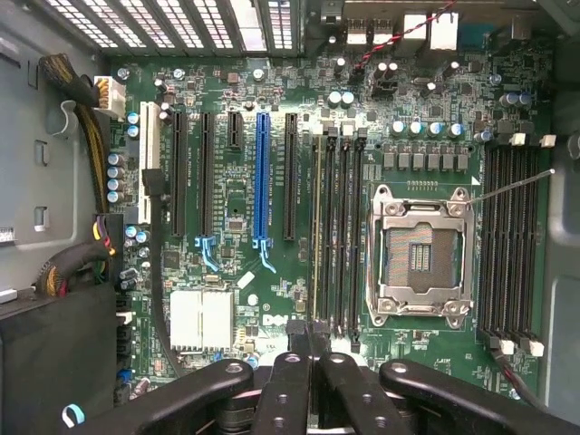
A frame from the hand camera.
The spot at (x=52, y=149) — depth? Roughly is fine.
approximately 8 inches
how far away is the spot at (x=506, y=198) from the camera in this shot
Roughly is fine.
approximately 10 inches
The spot at (x=82, y=370) vs the spot at (x=454, y=338): is the first one farther from the camera?
no
Need depth of the spot at (x=561, y=181) from the camera. Roughly is fine.
approximately 10 inches
The spot at (x=41, y=83) to the spot at (x=506, y=198), how far? Roughly is fine.
approximately 12 inches
